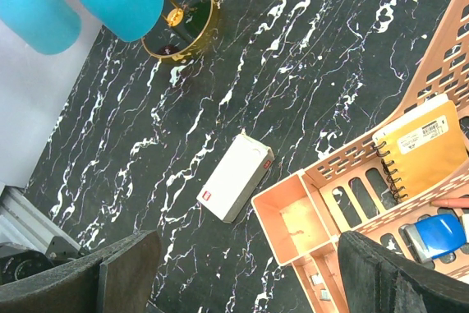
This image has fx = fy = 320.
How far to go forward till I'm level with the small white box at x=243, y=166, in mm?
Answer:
234
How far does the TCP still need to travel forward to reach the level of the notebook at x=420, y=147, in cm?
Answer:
16.7
